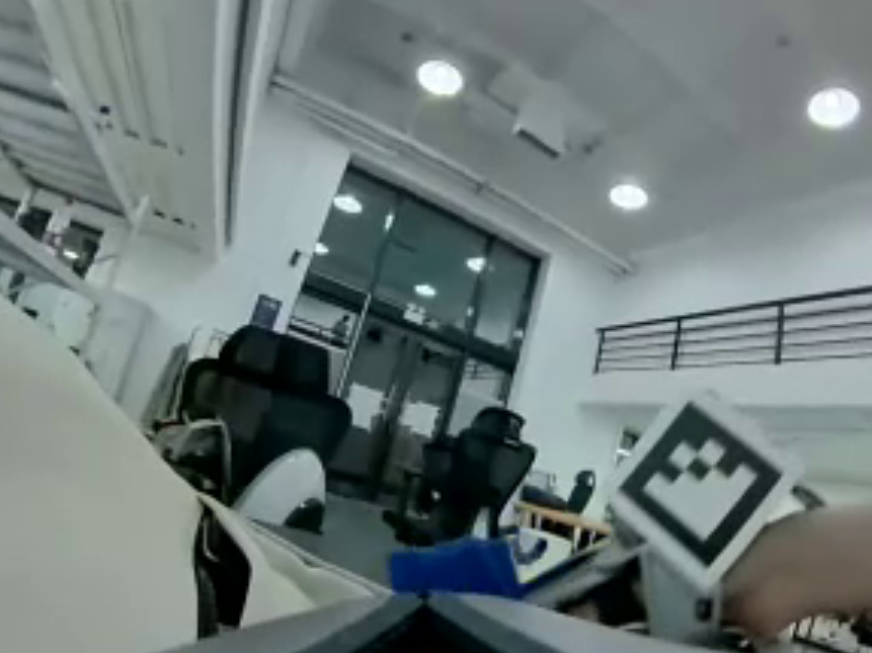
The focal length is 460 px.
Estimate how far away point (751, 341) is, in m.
4.74
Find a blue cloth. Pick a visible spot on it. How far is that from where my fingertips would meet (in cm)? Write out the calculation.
Where the fingertips would meet: at (448, 582), depth ~ 11.0 cm
Blue cloth: at (466, 563), depth ~ 25.7 cm
Forward = object depth - fingertip depth = 25.7 - 11.0 = 14.7 cm
Right of the fingertips ~ 2.1 cm
Down from the fingertips ~ 6.0 cm
Straight-line distance = sqrt(forward**2 + right**2 + down**2) = sqrt(14.7**2 + 2.1**2 + 6.0**2) = 16.0 cm
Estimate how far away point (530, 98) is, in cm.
494.1
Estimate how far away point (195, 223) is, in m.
4.19
